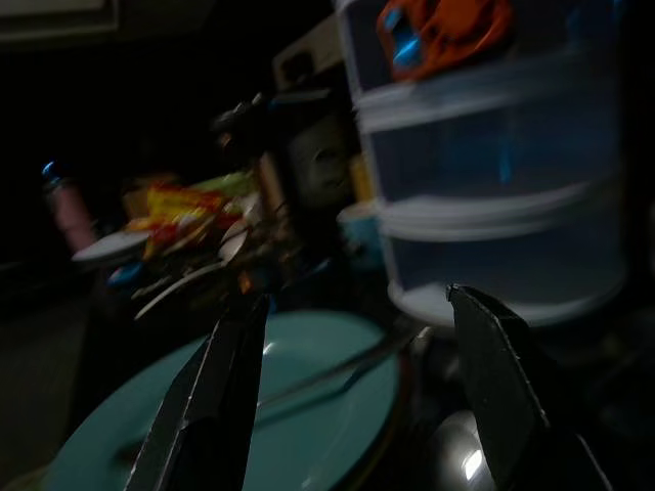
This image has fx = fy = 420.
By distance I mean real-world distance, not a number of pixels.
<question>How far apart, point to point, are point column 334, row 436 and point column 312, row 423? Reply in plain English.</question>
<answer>In the real scene, point column 334, row 436 and point column 312, row 423 are separated by 1.8 centimetres, point to point.</answer>
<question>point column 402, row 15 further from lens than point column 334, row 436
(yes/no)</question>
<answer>yes</answer>
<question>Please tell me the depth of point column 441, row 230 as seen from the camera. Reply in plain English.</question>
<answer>Point column 441, row 230 has a depth from the camera of 36.4 centimetres.</answer>
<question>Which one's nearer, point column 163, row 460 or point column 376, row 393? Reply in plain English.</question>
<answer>Point column 163, row 460 and point column 376, row 393 differ in depth, and the closer of them is point column 163, row 460.</answer>
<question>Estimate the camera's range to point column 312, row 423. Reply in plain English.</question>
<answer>Point column 312, row 423 is at a depth of 25.4 centimetres.</answer>
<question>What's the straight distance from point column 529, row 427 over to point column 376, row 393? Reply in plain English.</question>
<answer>The straight-line distance between point column 529, row 427 and point column 376, row 393 is 20.5 centimetres.</answer>
